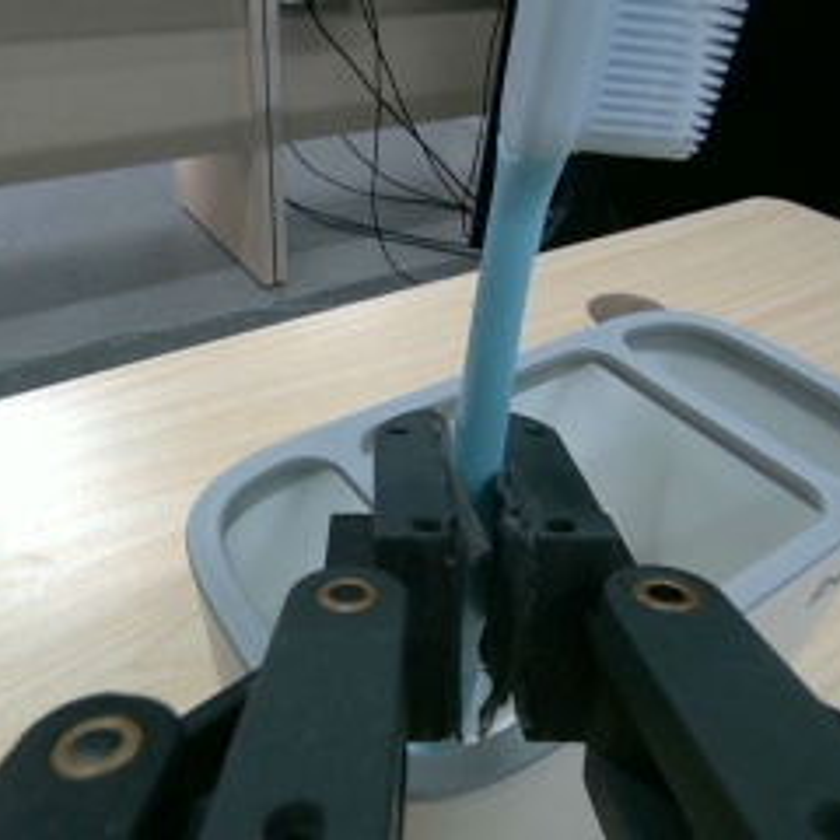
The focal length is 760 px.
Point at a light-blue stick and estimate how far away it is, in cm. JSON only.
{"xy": [526, 183], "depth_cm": 8.2}
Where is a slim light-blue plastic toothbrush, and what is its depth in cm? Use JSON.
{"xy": [617, 110], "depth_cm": 8.3}
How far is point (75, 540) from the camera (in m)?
0.279
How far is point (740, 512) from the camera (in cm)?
16.7
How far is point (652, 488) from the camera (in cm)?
18.8
